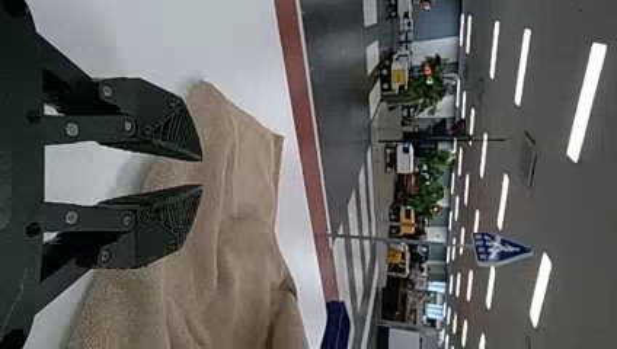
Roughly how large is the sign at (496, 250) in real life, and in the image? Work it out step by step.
True size: about 49.1 cm
Opposite edges: (475, 250), (531, 250)
Size in pixels = 531 - 475 = 56 px
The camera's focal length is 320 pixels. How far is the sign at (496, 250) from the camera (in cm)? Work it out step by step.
Distance from the camera = focal length * true size / size in pixels = 320 * 49.1 / 56 = 280.6 cm
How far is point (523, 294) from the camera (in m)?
5.010
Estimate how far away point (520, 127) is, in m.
5.449
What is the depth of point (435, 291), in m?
10.484
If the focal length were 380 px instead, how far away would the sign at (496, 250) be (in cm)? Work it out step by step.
Distance from the camera = focal length * true size / size in pixels = 380 * 49.1 / 56 = 333.2 cm
